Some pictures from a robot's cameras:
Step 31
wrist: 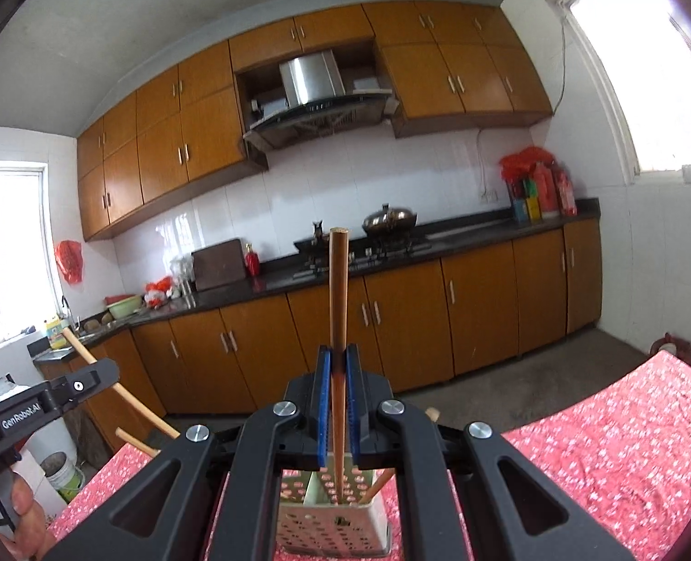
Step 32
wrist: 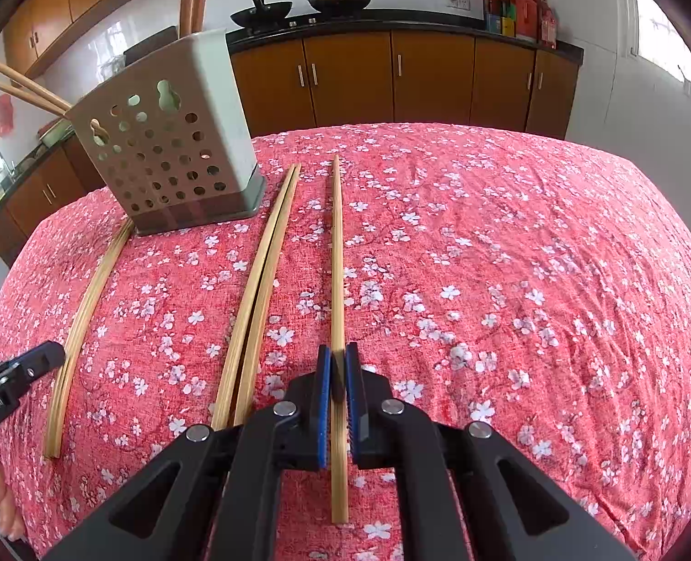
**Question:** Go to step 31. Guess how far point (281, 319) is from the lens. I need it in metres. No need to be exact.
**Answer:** 1.4

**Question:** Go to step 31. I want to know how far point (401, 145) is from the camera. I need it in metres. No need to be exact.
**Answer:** 1.7

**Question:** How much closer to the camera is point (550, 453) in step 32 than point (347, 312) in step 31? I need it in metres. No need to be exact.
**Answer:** 1.3

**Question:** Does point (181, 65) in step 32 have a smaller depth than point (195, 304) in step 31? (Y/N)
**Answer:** Y.

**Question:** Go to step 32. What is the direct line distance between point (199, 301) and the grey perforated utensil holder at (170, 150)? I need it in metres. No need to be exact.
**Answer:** 0.1

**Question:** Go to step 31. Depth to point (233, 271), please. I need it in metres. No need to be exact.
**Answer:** 1.8

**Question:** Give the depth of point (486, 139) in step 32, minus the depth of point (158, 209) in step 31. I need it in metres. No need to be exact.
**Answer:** -1.4

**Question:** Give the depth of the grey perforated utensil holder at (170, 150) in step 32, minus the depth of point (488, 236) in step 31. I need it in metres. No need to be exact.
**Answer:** -1.1

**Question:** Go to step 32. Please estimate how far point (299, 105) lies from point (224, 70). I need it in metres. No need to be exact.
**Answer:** 1.2

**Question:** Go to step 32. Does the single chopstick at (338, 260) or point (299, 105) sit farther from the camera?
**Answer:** point (299, 105)

